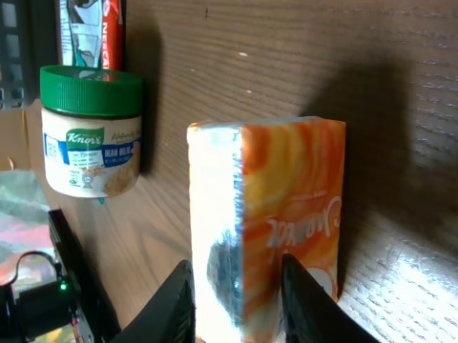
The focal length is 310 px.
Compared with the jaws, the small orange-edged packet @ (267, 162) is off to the right.
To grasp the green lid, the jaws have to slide left.
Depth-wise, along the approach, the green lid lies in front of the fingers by 4.7 in.
